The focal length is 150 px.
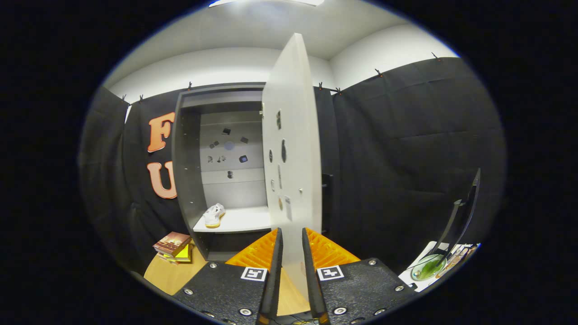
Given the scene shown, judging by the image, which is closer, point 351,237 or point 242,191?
point 242,191

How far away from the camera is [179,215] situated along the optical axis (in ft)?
2.416

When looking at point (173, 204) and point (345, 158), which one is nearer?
point (173, 204)

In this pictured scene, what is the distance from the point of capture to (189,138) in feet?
1.738

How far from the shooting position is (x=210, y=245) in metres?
0.566

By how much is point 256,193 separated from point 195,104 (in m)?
0.600

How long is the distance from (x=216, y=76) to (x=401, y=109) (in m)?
1.483

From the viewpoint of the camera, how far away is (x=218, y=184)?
0.724m

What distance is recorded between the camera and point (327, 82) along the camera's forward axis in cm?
134.1

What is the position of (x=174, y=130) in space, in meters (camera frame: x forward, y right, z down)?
(0.386, -0.419, -0.154)

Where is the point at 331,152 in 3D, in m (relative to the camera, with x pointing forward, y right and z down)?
(1.097, 0.296, -0.137)

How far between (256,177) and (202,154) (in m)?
0.334

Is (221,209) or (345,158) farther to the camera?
(345,158)

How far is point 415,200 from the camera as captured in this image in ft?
2.131

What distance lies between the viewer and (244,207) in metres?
0.762

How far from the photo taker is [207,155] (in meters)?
0.699

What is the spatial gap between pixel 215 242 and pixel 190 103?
0.762 meters

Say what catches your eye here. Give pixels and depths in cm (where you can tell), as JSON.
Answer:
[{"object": "grey shoe cabinet", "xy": [189, 149], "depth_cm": 54.0}, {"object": "yellowish sole", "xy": [212, 225], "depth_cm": 47.0}, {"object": "stand", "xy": [463, 212]}, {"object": "green round dish", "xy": [428, 267]}, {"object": "wooden tabletop", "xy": [174, 273]}]
